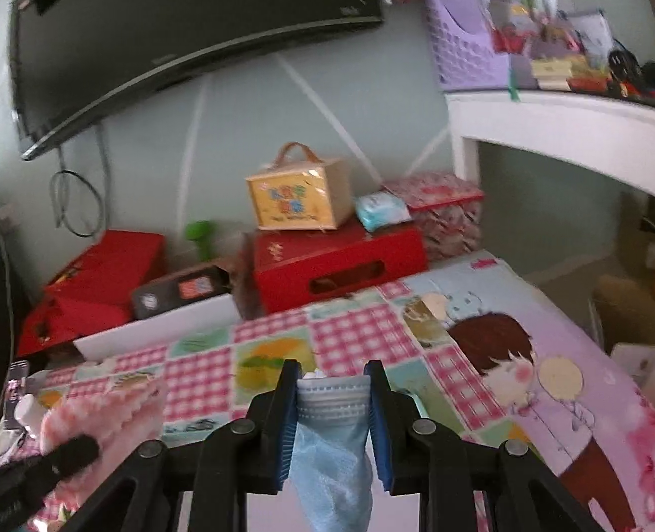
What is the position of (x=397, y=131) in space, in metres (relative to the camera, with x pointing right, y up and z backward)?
(0.180, 0.351, -0.736)

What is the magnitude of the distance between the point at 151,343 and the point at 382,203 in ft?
1.765

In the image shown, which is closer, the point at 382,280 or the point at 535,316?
the point at 535,316

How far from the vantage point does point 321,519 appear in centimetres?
9.7

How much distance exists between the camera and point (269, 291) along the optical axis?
21.84 inches

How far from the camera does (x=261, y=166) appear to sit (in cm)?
72.4

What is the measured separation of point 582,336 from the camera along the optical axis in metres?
0.285

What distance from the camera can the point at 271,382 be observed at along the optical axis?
36.1 cm

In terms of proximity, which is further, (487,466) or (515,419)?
(515,419)

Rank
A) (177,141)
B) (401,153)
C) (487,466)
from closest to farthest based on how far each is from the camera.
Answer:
(487,466) → (177,141) → (401,153)

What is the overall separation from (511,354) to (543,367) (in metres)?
0.045

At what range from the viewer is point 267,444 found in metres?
0.070

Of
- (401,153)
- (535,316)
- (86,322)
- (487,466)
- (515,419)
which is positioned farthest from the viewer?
(401,153)

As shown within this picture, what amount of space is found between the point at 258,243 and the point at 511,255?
84.4 centimetres

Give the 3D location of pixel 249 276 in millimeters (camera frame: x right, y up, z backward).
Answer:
(-168, -22, -652)

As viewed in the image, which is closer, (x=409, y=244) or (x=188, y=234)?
(x=409, y=244)

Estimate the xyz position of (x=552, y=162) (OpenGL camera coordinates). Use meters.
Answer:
(0.779, 0.379, -0.822)

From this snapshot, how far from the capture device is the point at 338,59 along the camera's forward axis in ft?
2.078

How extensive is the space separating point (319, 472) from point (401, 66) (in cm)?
83.9

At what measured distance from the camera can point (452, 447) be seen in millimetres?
63

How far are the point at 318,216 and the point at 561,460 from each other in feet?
1.885

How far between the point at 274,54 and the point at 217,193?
380 mm

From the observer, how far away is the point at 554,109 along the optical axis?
34.4 cm
